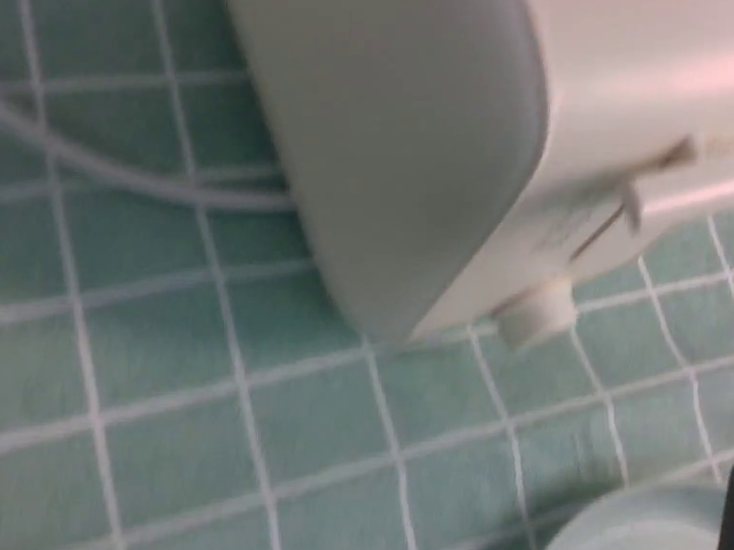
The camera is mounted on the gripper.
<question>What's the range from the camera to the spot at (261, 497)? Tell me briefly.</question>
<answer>The camera is 0.307 meters from the spot at (261, 497).</answer>
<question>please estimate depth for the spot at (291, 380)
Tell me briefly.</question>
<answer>0.323 meters, roughly.</answer>
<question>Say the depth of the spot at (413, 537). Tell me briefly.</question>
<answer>Roughly 0.314 meters from the viewpoint.</answer>
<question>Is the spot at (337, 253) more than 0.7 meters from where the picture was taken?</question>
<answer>No</answer>
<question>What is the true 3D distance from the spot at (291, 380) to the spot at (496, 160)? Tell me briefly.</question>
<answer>Somewhere around 0.141 meters.</answer>
